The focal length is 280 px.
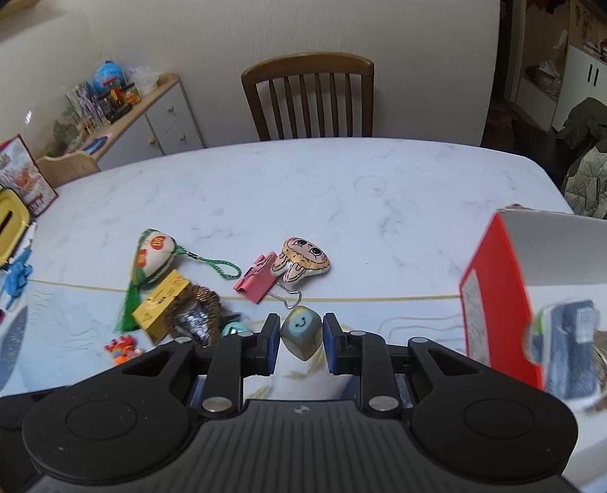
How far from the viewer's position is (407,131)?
1070 mm

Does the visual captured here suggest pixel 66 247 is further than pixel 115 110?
No

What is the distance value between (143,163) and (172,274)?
374 mm

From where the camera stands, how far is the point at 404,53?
80.3cm

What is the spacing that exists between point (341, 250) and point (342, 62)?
2.526 feet

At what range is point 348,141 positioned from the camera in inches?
17.44

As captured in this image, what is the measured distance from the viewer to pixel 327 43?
812 mm

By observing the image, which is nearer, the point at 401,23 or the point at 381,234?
the point at 381,234

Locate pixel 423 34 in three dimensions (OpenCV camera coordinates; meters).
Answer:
(0.443, -0.790, 0.725)

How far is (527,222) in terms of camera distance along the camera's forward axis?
0.178 meters

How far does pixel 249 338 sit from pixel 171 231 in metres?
0.327

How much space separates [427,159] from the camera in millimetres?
391

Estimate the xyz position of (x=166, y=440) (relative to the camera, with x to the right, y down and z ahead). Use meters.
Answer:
(-0.026, 0.036, 0.041)

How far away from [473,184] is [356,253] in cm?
21.8

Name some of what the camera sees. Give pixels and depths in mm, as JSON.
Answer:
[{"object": "table", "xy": [342, 197], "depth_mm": 362}, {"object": "smiley-face block", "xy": [302, 334], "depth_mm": 135}]

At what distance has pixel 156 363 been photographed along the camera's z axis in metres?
0.075

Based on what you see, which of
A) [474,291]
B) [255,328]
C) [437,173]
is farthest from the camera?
[437,173]

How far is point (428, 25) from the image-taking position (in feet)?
2.272
